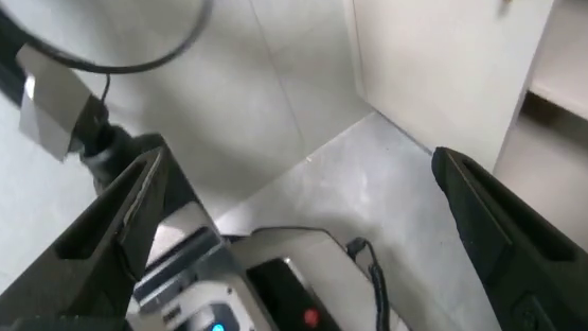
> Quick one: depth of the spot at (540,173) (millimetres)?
732 mm
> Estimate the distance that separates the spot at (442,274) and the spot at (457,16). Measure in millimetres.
557 mm
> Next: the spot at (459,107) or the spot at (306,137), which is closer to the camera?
the spot at (459,107)
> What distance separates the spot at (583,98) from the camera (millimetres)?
512 mm
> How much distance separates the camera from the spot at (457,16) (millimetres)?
504 mm
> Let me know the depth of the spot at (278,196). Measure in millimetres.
1066 mm
